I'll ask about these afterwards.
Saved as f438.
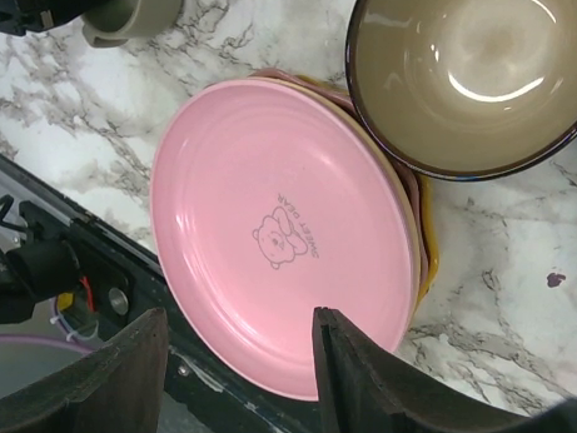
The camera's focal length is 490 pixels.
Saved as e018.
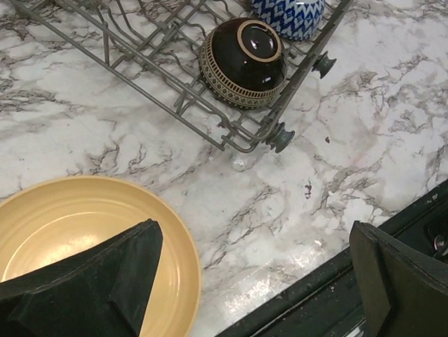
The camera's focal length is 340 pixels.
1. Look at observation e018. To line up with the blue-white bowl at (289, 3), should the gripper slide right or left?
right
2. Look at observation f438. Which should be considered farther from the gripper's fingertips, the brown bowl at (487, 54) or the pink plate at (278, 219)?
brown bowl
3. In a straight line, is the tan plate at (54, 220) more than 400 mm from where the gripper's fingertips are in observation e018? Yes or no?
no
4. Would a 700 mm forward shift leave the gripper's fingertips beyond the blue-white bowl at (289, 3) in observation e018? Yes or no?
yes
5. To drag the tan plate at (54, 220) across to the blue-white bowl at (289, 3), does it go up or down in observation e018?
up
